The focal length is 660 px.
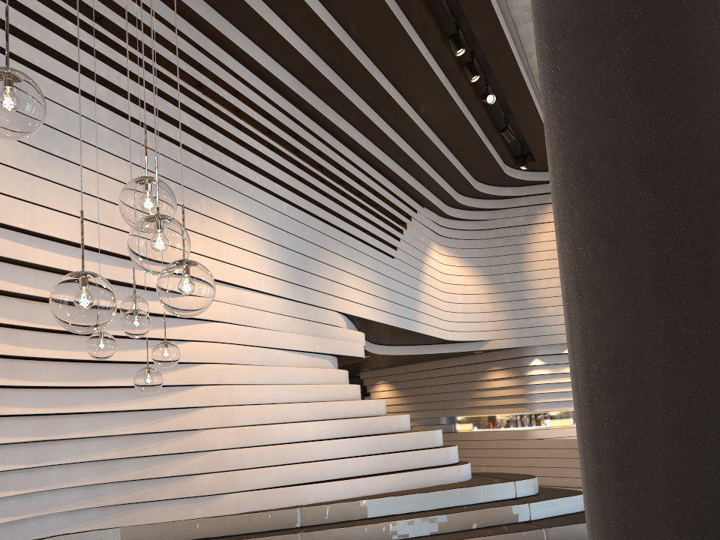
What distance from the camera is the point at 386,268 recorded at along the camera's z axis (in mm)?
9640

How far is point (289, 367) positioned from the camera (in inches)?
251

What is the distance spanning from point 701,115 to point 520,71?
8.89m

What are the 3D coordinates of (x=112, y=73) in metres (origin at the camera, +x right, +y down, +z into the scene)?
(-1.79, -1.41, 4.91)

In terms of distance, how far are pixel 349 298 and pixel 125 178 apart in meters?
3.86

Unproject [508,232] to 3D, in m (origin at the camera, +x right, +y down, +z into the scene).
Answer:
(2.88, -0.70, 12.99)

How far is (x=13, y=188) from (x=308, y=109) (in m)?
4.51

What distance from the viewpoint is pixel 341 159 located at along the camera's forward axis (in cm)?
879

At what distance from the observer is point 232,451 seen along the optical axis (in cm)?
539

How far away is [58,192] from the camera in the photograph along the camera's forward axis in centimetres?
424

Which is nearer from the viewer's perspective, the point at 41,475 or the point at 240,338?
the point at 41,475

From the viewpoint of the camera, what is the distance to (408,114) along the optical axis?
912cm

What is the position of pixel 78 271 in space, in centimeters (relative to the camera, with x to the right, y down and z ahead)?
(-74, 1, 173)

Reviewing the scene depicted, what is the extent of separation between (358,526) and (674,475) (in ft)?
17.0

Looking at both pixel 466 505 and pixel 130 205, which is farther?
pixel 466 505

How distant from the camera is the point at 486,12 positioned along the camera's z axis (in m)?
7.64

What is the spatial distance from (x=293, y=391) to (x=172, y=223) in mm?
4597

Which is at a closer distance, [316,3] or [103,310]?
[103,310]

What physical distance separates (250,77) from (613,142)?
6.64 m

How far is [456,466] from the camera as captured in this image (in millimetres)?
6466

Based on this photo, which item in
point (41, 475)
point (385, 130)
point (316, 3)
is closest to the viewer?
point (41, 475)

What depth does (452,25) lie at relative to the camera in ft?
26.5

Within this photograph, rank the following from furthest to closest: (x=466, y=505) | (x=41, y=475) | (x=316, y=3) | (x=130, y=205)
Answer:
(x=316, y=3) > (x=466, y=505) > (x=41, y=475) > (x=130, y=205)
